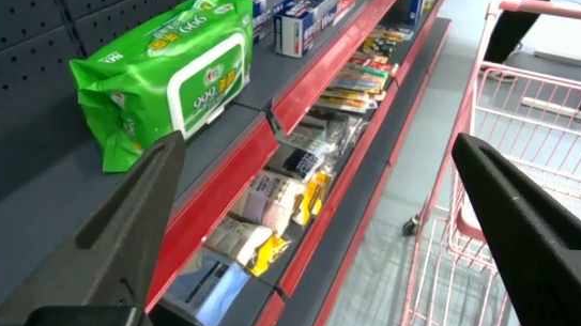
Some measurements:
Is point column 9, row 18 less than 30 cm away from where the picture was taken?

No.

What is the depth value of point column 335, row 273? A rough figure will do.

112 cm.

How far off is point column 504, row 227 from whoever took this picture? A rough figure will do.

10 cm.

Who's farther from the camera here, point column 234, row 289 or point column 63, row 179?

Point column 234, row 289.

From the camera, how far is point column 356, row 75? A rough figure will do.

120 cm.

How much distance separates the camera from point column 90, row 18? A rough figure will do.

54 cm.

